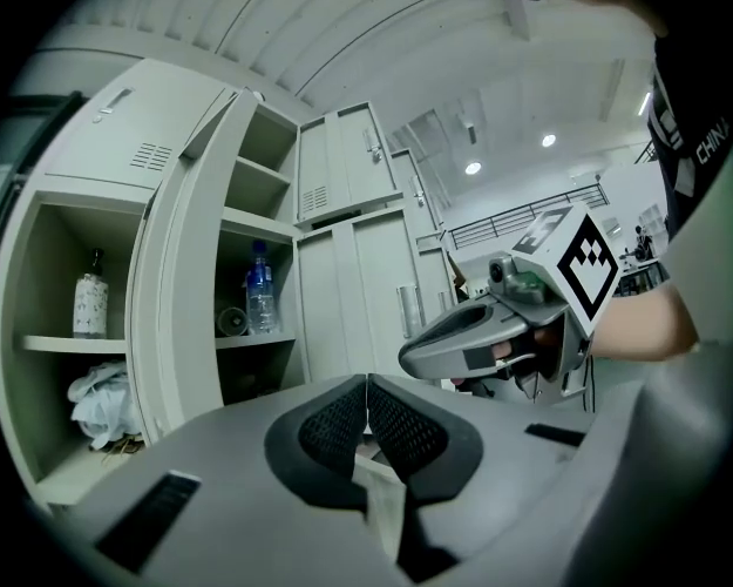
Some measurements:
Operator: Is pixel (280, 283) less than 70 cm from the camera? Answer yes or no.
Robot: Yes
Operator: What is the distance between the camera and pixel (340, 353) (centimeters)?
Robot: Around 33.5 cm
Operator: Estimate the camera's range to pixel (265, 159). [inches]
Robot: Around 20.9 in
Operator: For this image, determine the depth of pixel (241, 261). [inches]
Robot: Around 16.6 in
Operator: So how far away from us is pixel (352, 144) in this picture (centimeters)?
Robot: Around 39.4 cm
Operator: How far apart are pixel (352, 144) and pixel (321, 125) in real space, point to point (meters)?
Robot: Around 0.188 m
